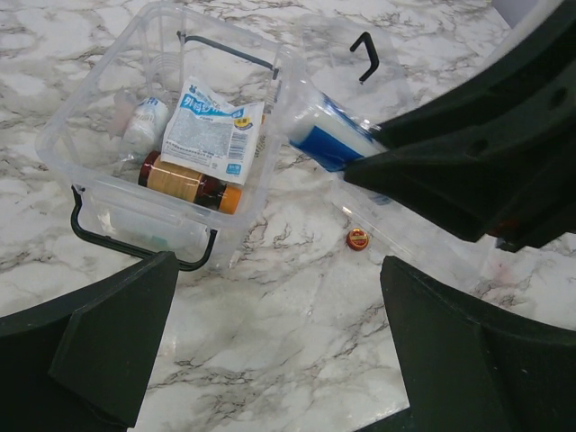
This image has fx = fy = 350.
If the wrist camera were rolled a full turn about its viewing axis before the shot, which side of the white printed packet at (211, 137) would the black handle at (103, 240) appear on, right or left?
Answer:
left
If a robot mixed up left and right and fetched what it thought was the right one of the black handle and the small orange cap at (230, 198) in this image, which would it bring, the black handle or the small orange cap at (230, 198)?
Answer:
the black handle
